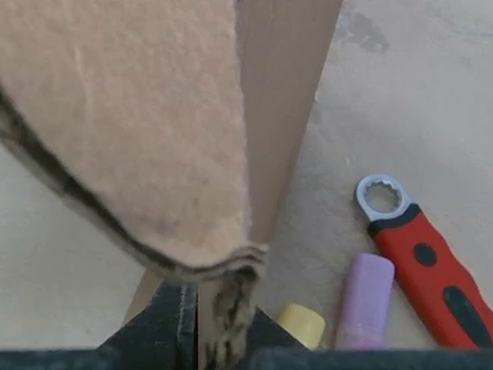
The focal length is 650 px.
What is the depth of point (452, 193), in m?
0.39
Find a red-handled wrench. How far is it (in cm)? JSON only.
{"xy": [438, 284], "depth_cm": 34.3}
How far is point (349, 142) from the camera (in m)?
0.41
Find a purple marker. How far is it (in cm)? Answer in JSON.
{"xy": [368, 287], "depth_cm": 34.0}
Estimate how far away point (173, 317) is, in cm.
10.1
